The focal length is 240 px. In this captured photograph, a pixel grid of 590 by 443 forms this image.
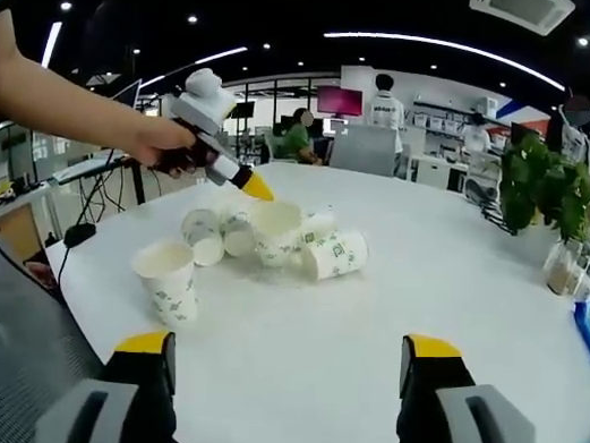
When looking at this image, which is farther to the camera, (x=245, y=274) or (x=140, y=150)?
(x=245, y=274)

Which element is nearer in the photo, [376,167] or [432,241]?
[432,241]

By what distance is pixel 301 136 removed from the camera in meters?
2.433

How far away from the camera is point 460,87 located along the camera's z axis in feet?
11.711

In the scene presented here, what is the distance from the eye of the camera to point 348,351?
22.2 cm

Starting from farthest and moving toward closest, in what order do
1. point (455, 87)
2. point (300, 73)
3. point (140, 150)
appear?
1. point (300, 73)
2. point (455, 87)
3. point (140, 150)

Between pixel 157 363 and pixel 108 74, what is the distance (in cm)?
562.6

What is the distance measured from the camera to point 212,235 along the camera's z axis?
1.152ft

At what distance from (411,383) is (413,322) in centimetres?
22.7

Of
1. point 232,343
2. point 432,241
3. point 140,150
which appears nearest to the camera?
point 232,343

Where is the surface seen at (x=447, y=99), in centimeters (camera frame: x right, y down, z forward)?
(322.5, -255.4, 375.5)

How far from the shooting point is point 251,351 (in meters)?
0.218

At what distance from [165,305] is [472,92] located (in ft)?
19.287

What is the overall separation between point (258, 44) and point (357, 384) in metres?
4.677

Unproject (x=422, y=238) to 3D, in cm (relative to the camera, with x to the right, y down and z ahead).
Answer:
(29.0, 3.8, 48.5)

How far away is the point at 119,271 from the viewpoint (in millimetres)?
317

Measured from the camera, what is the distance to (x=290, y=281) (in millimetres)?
336

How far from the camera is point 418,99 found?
12.966ft

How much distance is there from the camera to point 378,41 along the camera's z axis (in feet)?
10.631

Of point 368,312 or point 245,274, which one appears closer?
point 368,312

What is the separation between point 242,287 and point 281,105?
5.553 meters

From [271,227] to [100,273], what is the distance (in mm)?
313

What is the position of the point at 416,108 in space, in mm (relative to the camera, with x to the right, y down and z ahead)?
(2510, -2324, 4054)
